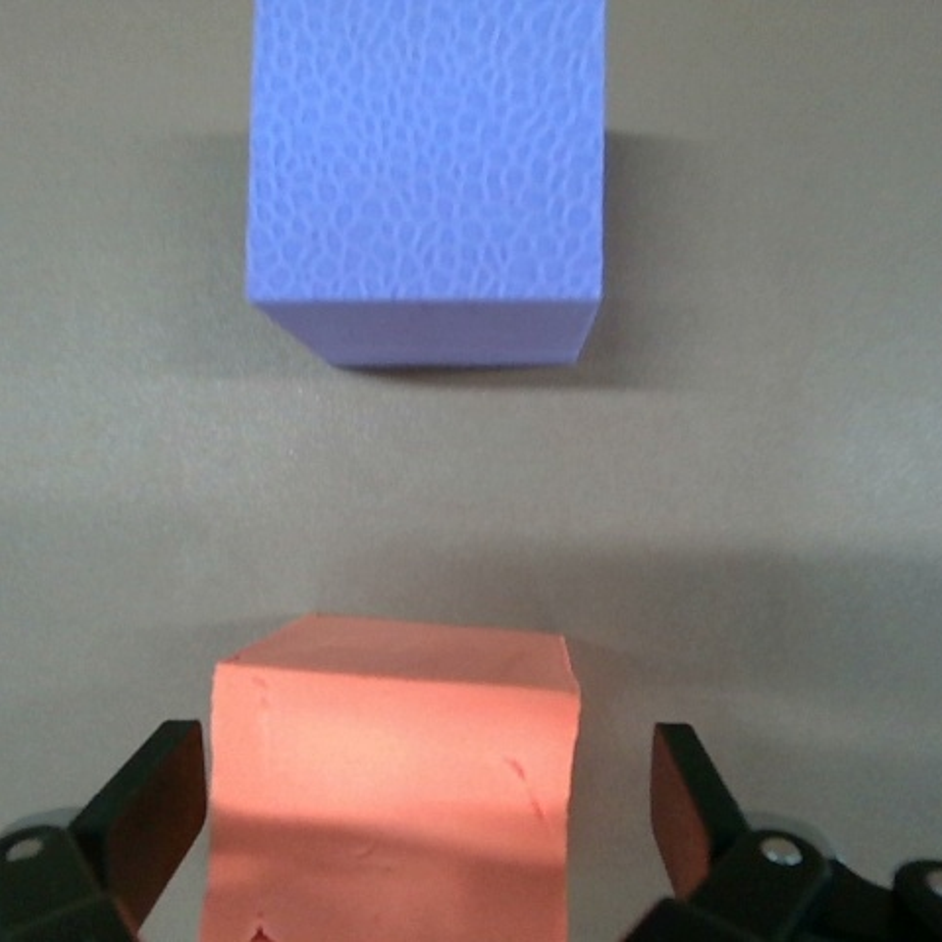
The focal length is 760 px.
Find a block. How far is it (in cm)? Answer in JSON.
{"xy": [426, 216], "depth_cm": 12.7}
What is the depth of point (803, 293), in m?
0.181
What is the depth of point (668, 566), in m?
0.180
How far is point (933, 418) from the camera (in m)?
0.179
